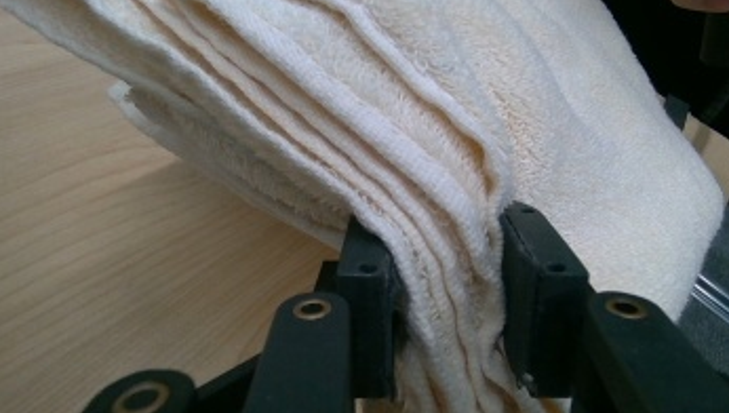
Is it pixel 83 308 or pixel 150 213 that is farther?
pixel 150 213

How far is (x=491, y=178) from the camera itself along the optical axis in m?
0.092

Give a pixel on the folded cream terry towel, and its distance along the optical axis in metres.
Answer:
(392, 116), 0.088 metres

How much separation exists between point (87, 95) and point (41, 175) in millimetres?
57

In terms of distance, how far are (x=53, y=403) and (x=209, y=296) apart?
0.062 m

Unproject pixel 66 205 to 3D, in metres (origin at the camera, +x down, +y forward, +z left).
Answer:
(0.000, 0.214, 0.134)

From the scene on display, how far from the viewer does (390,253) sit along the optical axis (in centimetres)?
8.4

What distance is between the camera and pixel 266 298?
8.03 inches

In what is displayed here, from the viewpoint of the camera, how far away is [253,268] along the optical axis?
0.695 feet

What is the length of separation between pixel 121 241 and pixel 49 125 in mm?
81

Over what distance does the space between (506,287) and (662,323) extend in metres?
0.030

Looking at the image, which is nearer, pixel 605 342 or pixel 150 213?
pixel 605 342

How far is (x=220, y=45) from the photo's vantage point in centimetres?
8.4

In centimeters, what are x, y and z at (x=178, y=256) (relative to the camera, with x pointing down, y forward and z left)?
(2.2, 20.9, 8.2)

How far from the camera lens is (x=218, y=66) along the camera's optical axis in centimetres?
8.3

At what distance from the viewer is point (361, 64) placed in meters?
0.089

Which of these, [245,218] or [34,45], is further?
[34,45]

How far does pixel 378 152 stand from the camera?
86mm
